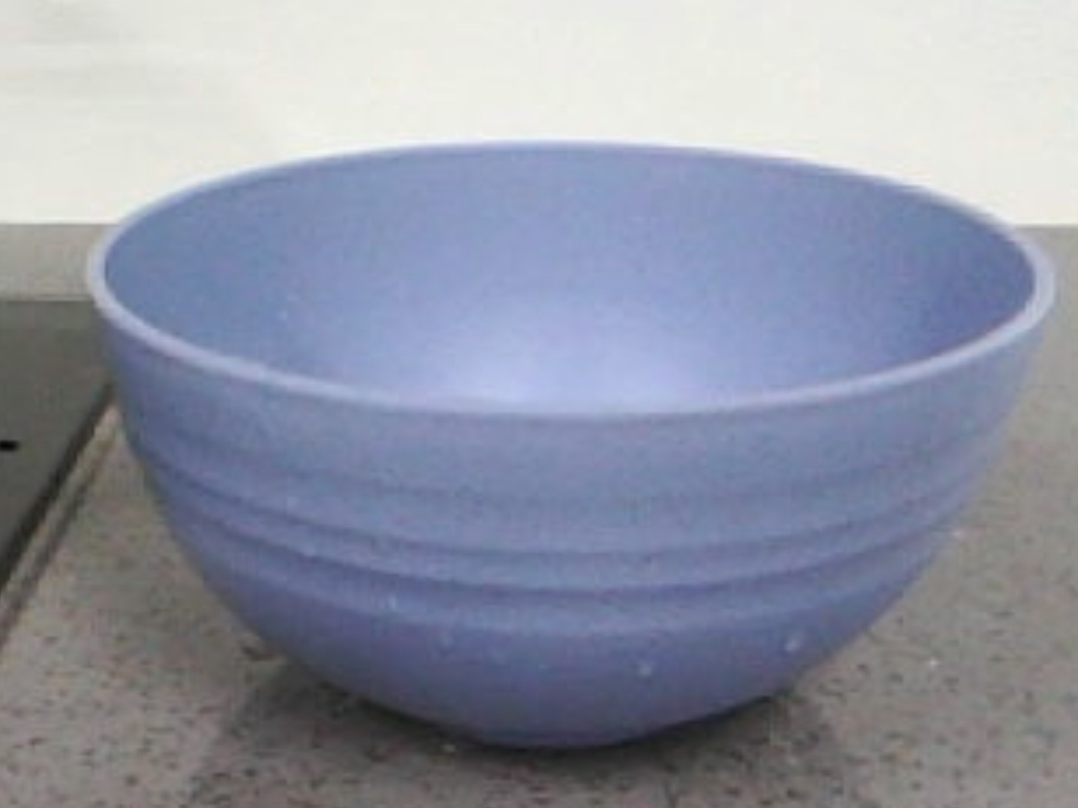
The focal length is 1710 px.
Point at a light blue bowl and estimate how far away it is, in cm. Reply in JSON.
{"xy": [561, 445], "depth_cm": 21.2}
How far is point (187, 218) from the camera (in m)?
0.312
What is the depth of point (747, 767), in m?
0.274
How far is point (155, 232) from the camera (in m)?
0.303
